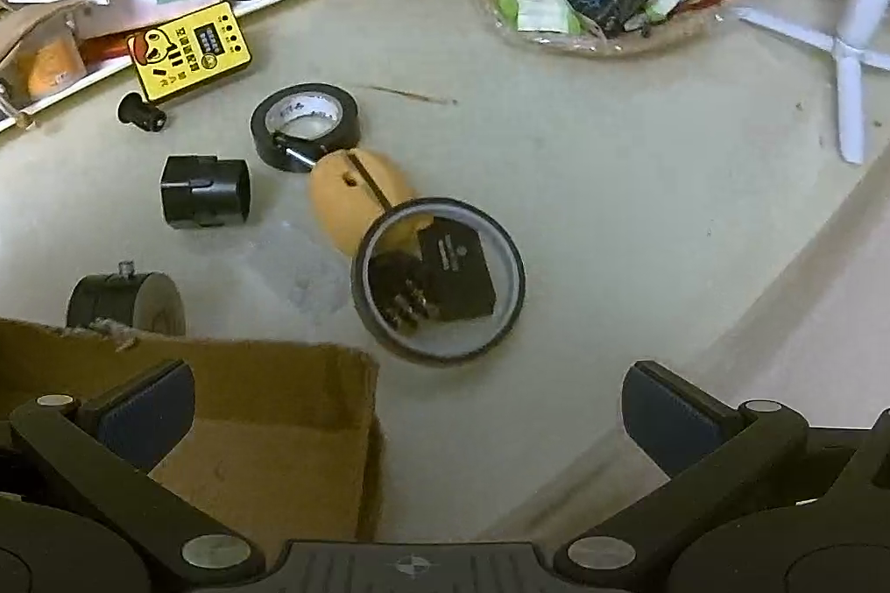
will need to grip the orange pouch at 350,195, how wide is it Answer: 52 millimetres
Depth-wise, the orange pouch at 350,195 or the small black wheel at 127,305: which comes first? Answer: the small black wheel
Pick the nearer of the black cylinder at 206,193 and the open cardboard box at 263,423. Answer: the open cardboard box
